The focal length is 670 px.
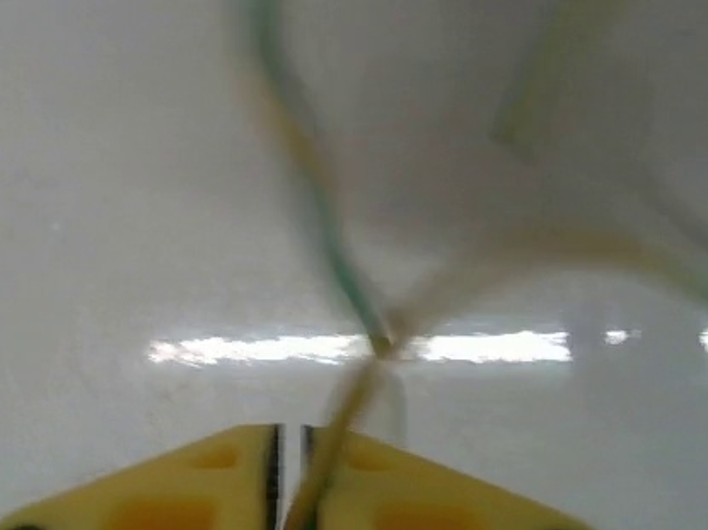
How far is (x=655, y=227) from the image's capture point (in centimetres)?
10.7

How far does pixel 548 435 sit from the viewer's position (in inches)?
5.01

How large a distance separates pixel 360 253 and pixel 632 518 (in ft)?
0.231

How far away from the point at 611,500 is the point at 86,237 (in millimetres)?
111

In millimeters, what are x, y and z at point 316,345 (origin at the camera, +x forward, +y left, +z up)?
(129, 7, -15)

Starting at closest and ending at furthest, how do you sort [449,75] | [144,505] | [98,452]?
[144,505], [449,75], [98,452]

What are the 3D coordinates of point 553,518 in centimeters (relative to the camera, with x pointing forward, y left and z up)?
(7.1, -2.0, -2.5)

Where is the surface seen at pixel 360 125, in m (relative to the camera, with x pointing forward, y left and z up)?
(0.108, -0.001, 0.023)

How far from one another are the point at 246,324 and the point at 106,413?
0.149 feet

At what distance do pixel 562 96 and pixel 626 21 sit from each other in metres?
0.013

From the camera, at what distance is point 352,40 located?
4.04 inches

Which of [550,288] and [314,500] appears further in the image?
[550,288]

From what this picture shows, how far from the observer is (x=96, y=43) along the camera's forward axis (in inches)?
4.37

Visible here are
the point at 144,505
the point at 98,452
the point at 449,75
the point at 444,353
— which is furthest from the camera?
the point at 98,452

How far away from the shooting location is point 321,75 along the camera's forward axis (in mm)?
106

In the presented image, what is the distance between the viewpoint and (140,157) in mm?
119

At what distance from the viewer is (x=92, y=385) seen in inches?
5.77

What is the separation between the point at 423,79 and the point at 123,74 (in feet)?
0.171

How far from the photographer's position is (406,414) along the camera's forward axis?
0.132 meters

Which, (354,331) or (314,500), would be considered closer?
(314,500)

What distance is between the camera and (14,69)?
0.381 ft

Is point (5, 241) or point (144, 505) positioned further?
point (5, 241)
